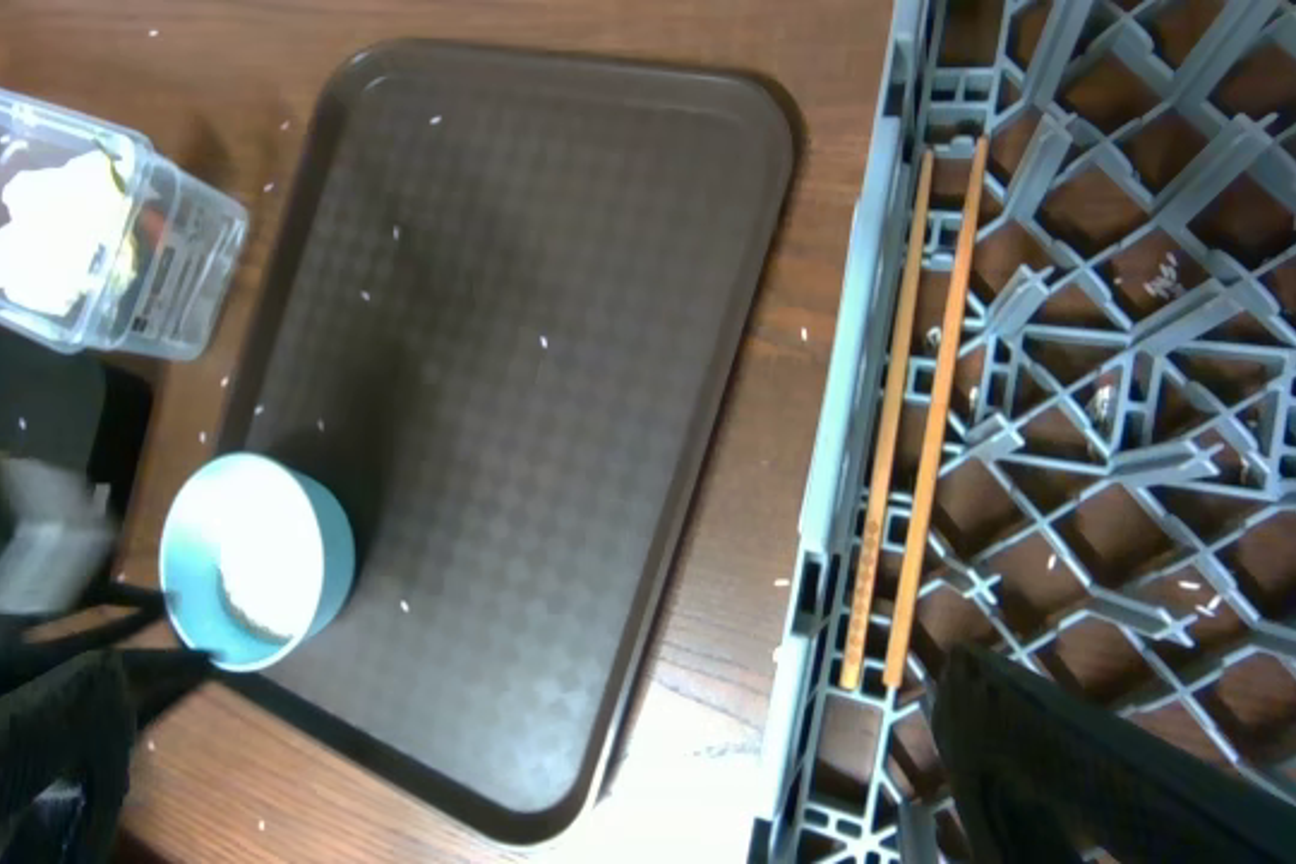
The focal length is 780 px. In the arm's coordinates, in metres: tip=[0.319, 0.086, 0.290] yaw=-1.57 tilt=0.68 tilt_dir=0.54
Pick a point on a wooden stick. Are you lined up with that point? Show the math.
Wooden stick: at (927, 466)
Where the gripper would land, going straight down: (784, 585)
Error right in the image: about 0.063 m
Error up in the image: about 0.052 m
Image right, in the arm's axes = (cos(yaw), sin(yaw)) = (cos(-1.57), sin(-1.57)) = (0.001, -1.000)
Image up, in the arm's axes = (-sin(yaw), cos(yaw)) = (1.000, 0.001)
Move = error right * image right + error up * image up = 0.063 * (0.001, -1.000) + 0.052 * (1.000, 0.001) = (0.052, -0.063) m
New position = tip + move = (0.319, 0.086) + (0.052, -0.063) = (0.371, 0.023) m
Distance to move = sqrt(0.052^2 + (-0.063)^2) = 0.082 m
Lined up (within 0.02 m)? 0.082 >= 0.02, so no
